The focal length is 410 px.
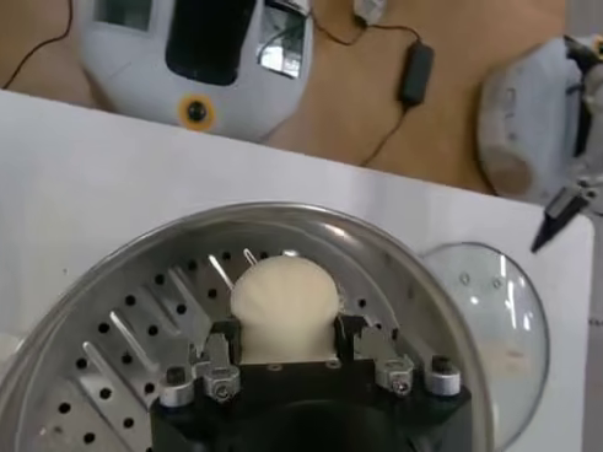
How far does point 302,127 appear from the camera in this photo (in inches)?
49.86

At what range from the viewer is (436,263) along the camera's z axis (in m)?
0.53

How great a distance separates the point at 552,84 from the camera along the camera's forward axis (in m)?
1.37

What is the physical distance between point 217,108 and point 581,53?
1.21 meters

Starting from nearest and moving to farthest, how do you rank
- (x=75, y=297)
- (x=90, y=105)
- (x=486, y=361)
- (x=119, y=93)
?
(x=75, y=297) → (x=486, y=361) → (x=119, y=93) → (x=90, y=105)

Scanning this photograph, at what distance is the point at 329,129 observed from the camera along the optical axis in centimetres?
130.7

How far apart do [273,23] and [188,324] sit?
3.112ft

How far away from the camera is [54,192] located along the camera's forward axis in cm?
36.4

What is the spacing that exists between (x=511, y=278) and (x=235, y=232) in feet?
1.47

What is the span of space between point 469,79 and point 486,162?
0.32m

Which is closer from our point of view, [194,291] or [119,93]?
[194,291]

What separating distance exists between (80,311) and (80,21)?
0.84 meters

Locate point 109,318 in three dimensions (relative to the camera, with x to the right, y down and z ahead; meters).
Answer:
(-0.121, 0.058, 0.244)

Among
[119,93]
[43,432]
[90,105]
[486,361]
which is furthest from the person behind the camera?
[90,105]

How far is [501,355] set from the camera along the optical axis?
1.697ft

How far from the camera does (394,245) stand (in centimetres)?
24.8

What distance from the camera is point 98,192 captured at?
1.247 feet

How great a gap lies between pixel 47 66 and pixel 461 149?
4.485 feet

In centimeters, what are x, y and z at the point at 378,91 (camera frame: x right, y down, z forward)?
(25.8, -45.3, 139.6)

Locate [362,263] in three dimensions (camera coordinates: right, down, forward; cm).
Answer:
(4.4, 2.8, 30.1)

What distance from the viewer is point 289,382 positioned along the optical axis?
0.15 meters

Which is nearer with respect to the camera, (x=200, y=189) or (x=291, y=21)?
(x=200, y=189)

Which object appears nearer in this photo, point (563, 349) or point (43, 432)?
point (43, 432)
